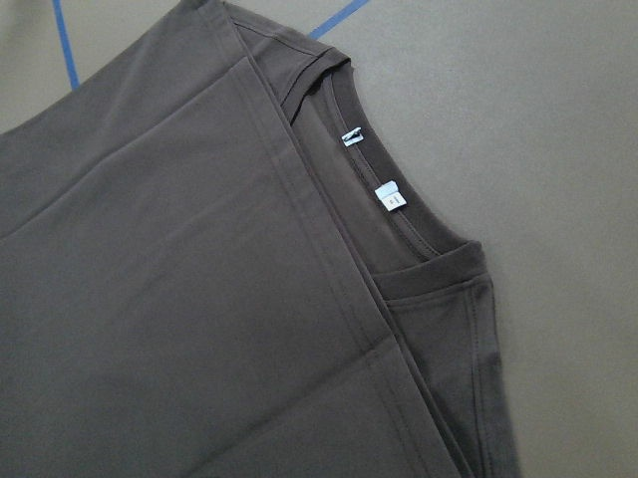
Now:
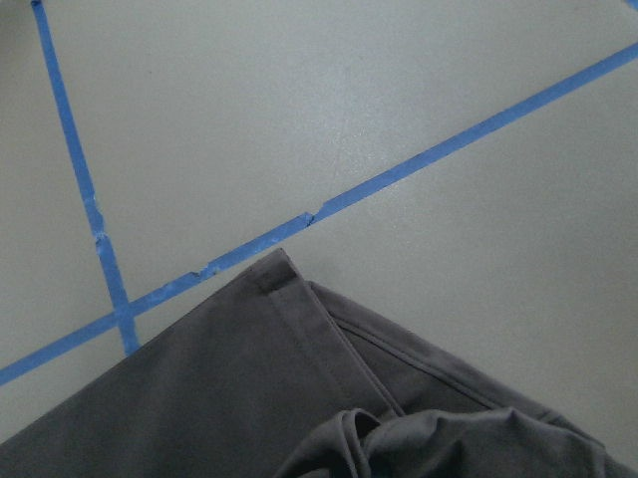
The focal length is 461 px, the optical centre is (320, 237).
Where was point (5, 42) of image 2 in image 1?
[34, 17]
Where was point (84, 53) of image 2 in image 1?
[82, 14]
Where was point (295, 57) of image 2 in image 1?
out of view
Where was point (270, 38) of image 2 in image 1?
out of view
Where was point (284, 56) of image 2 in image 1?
out of view
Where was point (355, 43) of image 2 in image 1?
out of view
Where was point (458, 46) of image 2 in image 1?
out of view
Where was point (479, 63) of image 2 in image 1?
out of view
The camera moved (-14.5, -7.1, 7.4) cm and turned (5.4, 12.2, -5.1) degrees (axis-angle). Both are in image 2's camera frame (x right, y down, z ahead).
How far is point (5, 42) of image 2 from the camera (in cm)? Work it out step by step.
Match in image 1: (34, 17)
Lens distortion: small
Without the rotation = (34, 17) rotated by (-5.4, -12.2, 5.1) degrees = (-83, 5)
Shift in x = -83 - 5 = -88 px
Pixels from centre = -83 - 320 = -403 px
Depth = (focal length * move right - pixels from centre * move ahead) / shift = (461 * (-14.5) - (-403) * 7.4) / (-88) = (-6684.5 - (-2982.2)) / (-88) = -3702.3 / (-88) = 42.1 cm
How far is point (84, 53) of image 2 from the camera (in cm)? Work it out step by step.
Match in image 1: (82, 14)
Lens distortion: small
Without the rotation = (82, 14) rotated by (-5.4, -12.2, 5.1) degrees = (-22, 12)
Shift in x = -22 - 84 = -106 px
Pixels from centre = -22 - 320 = -342 px
Depth = (focal length * move right - pixels from centre * move ahead) / shift = (461 * (-14.5) - (-342) * 7.4) / (-106) = (-6684.5 - (-2530.8)) / (-106) = -4153.7 / (-106) = 39.2 cm
